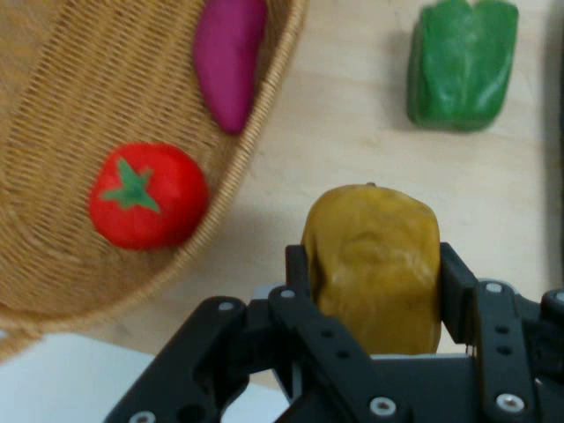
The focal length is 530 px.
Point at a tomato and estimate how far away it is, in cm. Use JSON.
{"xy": [150, 194], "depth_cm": 33.7}
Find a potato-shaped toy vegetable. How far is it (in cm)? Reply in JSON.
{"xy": [371, 241], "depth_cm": 17.6}
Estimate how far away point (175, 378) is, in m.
0.110
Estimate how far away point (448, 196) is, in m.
0.383
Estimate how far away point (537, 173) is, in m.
0.377
